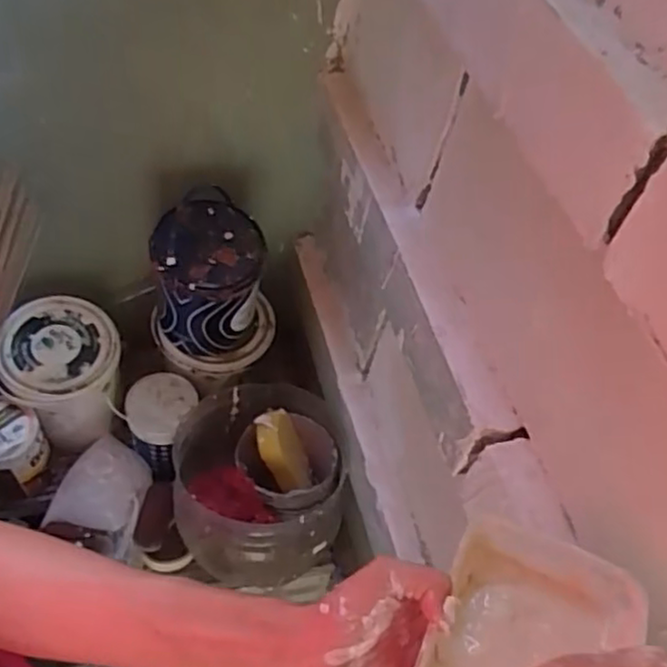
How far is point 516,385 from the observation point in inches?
24.31

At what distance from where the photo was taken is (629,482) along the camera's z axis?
19.18 inches

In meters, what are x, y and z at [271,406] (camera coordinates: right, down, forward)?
(-0.089, 0.105, 0.989)

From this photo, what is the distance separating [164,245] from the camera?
0.868 metres

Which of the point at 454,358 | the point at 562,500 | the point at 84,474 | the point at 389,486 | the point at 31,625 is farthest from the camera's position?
the point at 84,474

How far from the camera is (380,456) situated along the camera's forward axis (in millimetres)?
874

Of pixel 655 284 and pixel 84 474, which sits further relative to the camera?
pixel 84 474

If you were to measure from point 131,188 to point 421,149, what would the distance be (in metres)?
0.388

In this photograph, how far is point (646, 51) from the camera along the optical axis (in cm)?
44.6

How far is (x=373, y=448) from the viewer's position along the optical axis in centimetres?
88.4

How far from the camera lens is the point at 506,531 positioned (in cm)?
44.5

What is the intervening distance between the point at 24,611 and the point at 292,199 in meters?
0.743

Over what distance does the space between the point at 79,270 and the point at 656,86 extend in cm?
81.4

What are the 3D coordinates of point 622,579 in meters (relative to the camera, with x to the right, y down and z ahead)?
(0.174, 0.149, 0.424)

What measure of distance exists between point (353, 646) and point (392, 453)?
0.486m

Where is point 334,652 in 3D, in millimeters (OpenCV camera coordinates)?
(1, 181, 382)

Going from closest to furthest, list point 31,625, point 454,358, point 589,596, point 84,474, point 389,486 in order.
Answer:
point 31,625 → point 589,596 → point 454,358 → point 389,486 → point 84,474

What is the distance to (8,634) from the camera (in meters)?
0.383

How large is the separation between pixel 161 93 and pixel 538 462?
24.90 inches

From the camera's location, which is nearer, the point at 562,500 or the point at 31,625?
the point at 31,625

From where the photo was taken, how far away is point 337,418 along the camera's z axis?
953 millimetres

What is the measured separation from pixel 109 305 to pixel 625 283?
0.841 m
